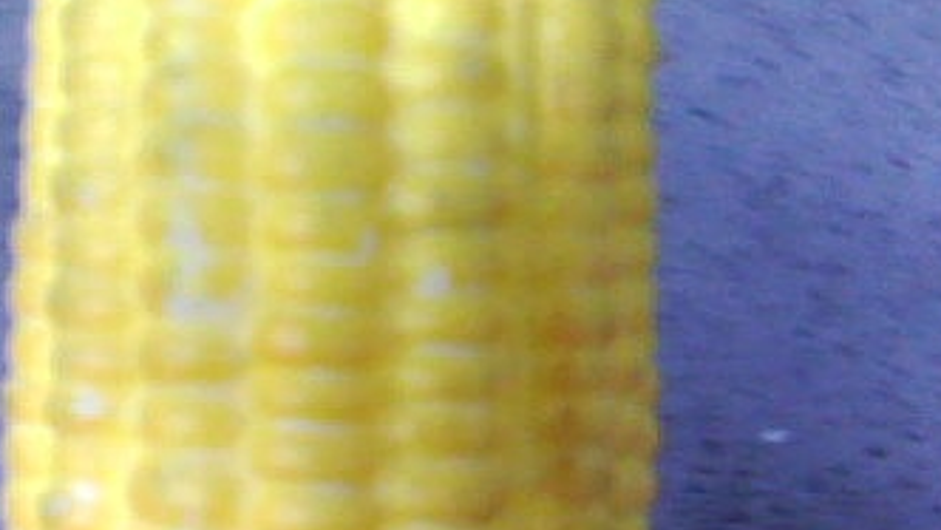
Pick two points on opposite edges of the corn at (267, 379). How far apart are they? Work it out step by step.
Real size ≈ 4.1 cm
Edges: (7, 379), (656, 379)
Apparent size = 656 - 7 = 649 px
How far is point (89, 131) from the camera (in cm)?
8.2
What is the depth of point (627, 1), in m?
0.086
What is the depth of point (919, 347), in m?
0.286
